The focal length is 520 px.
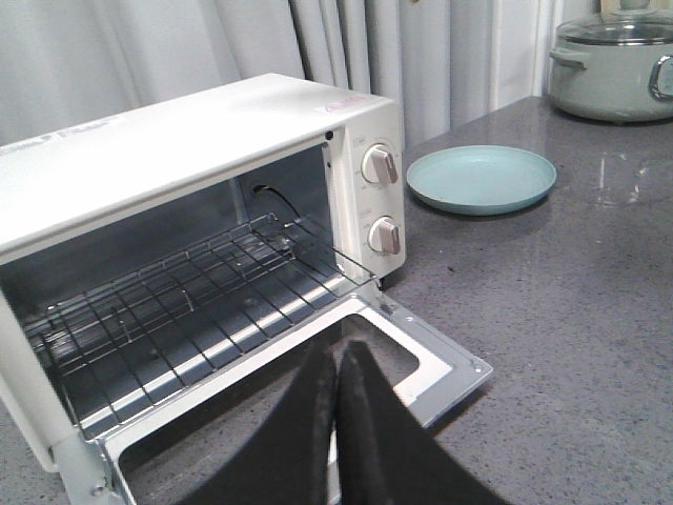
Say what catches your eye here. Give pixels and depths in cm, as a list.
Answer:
- pot [615, 68]: 79.5 cm

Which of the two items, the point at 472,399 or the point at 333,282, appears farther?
the point at 333,282

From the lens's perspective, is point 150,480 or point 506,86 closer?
point 150,480

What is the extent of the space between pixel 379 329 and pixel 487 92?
68.0 centimetres

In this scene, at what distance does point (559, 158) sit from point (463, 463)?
543mm

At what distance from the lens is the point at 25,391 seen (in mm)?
337

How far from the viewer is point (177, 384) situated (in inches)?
16.10

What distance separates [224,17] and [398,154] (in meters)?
0.320

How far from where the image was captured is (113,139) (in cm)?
43.1

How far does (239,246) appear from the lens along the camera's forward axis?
57.5 cm

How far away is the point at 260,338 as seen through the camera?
1.467ft

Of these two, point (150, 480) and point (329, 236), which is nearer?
point (150, 480)

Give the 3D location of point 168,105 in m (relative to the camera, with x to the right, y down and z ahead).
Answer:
(-0.162, -0.121, 0.501)

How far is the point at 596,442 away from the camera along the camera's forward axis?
1.207 feet

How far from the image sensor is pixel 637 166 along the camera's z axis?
716mm

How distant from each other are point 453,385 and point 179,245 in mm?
313

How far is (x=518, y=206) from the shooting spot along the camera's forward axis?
639 millimetres

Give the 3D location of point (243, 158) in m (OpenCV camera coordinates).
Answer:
(-0.067, -0.052, 0.369)
